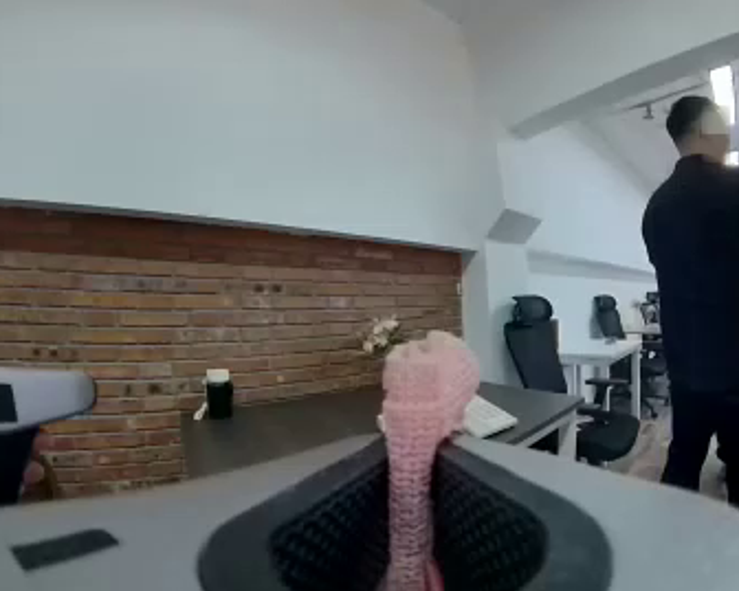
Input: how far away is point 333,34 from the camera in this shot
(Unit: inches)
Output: around 52.4 inches
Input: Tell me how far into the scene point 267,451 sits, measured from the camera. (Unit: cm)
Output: around 79.0 centimetres
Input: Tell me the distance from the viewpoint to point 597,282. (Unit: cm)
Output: around 296.5 centimetres
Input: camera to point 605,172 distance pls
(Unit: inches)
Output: around 121.0 inches
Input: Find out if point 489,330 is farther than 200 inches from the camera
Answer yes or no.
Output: no
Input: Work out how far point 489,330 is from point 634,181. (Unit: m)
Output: around 4.116 metres
